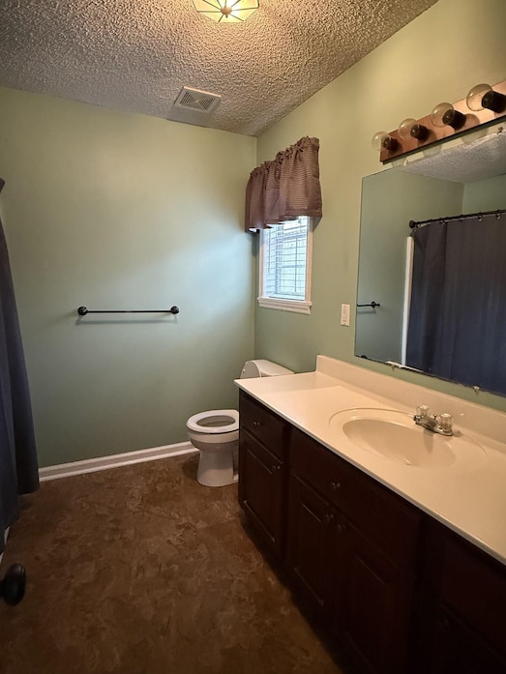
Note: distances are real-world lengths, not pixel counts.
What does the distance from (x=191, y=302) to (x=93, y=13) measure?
1.73 meters

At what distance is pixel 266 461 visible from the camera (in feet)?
5.67

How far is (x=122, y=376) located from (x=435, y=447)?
83.8 inches

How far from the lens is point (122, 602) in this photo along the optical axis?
1.60m

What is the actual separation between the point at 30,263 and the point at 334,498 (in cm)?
228

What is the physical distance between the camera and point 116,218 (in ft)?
8.15

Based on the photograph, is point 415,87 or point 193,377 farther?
point 193,377

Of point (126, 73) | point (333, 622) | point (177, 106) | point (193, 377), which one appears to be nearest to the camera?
point (333, 622)

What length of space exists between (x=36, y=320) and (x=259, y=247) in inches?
66.9

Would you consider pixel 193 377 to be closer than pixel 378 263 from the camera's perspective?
No

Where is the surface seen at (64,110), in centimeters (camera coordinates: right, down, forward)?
(-121, -146, 227)

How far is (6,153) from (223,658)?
2.84 metres

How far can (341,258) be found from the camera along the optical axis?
6.52 ft

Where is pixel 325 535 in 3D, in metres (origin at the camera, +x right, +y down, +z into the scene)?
(0.27, 0.73, 1.33)

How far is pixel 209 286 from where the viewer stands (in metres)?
2.84

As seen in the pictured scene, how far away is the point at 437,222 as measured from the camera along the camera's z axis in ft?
4.84

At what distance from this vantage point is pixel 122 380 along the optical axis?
2.66 meters

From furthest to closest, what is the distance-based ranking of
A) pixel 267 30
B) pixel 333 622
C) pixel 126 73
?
pixel 126 73 → pixel 267 30 → pixel 333 622

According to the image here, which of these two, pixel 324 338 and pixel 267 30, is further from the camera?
pixel 324 338

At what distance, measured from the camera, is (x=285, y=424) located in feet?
5.06

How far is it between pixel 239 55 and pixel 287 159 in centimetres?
64

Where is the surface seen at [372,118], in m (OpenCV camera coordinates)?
(0.59, -1.08, 1.69)

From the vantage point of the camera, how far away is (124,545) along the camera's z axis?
1.94 metres
